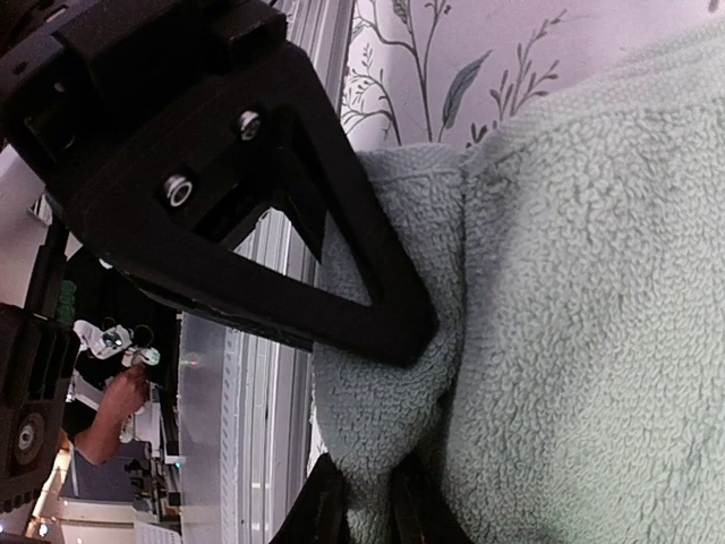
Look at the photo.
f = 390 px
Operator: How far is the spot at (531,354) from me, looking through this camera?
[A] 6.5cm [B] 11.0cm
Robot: [A]
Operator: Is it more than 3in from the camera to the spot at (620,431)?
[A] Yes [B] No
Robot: [B]
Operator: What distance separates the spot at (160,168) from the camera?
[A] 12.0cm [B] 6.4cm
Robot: [B]
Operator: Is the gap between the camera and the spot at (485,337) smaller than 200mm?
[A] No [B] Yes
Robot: [B]
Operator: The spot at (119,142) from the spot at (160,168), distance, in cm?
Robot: 1.0cm
